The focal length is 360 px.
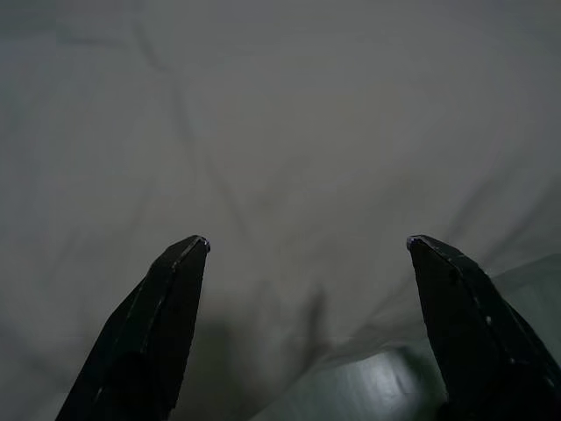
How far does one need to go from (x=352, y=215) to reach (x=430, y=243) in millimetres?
129

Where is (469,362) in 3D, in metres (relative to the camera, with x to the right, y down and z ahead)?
(0.040, 0.033, 0.077)

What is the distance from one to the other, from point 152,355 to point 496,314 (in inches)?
2.74

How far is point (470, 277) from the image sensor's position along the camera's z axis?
3.18 inches

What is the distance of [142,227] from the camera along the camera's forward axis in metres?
0.232

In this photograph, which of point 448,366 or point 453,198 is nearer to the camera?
point 448,366

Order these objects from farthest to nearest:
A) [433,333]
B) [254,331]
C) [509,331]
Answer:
[254,331] → [433,333] → [509,331]

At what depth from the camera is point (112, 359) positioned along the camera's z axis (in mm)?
64

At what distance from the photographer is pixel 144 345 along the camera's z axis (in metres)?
0.067

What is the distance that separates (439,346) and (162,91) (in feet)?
0.935

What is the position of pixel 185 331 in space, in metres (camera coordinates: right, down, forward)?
(-0.025, 0.031, 0.091)

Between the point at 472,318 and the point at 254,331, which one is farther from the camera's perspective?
the point at 254,331

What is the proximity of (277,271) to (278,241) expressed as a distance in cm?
1.9

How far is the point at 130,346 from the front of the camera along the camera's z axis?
66 mm

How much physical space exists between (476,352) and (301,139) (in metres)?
0.194

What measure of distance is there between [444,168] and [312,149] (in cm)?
9.1

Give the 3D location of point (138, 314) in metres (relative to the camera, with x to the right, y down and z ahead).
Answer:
(-0.030, 0.021, 0.072)

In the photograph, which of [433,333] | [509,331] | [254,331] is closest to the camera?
[509,331]

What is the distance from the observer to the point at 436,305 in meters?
0.094

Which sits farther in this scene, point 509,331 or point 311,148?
point 311,148

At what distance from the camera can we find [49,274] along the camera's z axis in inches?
8.43

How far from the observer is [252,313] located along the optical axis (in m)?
0.217

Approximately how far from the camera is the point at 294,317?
22.1cm
